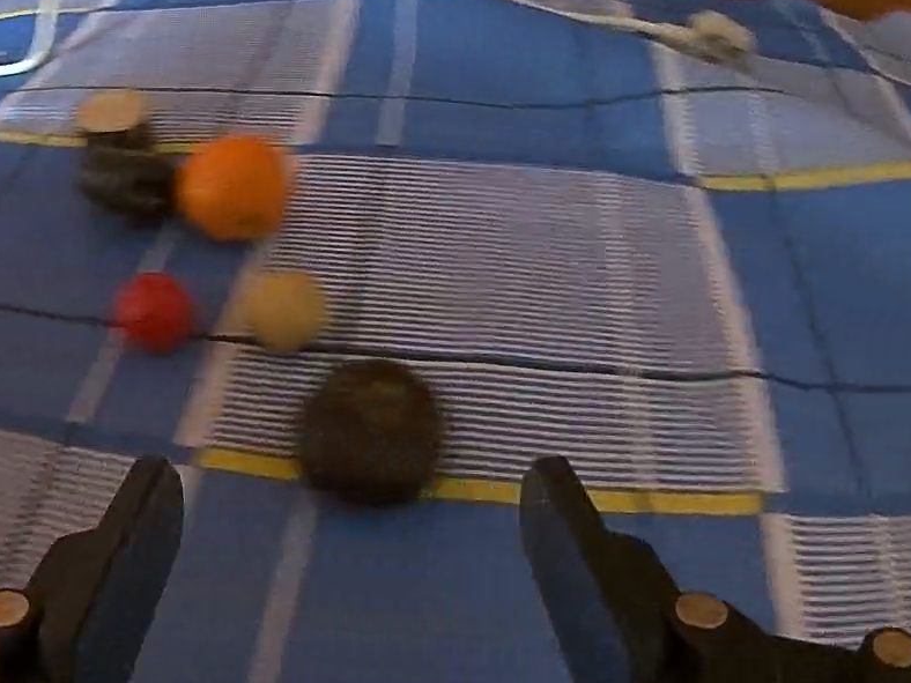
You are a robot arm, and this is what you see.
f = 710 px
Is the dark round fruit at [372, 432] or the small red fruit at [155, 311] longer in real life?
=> the dark round fruit
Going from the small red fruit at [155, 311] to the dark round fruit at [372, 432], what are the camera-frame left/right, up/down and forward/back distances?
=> right 6.8 centimetres, then down 2.9 centimetres, then back 4.2 centimetres
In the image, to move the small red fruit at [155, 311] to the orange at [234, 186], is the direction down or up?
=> up
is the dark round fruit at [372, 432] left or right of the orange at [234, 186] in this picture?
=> right
